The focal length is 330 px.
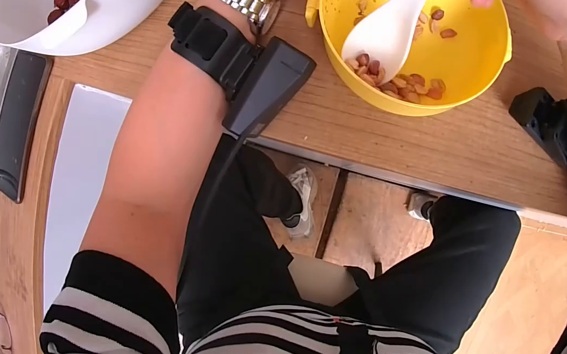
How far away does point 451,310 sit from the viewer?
1.394 ft

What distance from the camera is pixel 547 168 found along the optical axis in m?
0.213

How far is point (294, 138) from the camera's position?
0.790ft

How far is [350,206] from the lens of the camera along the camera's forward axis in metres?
0.977

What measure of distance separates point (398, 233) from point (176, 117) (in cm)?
89.1

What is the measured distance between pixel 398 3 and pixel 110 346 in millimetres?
256

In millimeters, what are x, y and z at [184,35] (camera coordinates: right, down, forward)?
(-64, -86, 189)

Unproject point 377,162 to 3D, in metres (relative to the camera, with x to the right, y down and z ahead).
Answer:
(0.069, -0.010, 0.236)

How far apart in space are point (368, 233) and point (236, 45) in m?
0.862

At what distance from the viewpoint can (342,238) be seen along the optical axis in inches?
39.02

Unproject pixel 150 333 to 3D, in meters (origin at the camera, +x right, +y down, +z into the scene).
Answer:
(-0.074, 0.089, 0.161)

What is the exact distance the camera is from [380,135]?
235 mm

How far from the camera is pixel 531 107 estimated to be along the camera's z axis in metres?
0.182

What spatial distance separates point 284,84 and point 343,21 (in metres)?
0.077

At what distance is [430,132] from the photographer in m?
0.229

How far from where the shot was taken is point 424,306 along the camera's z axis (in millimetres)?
424
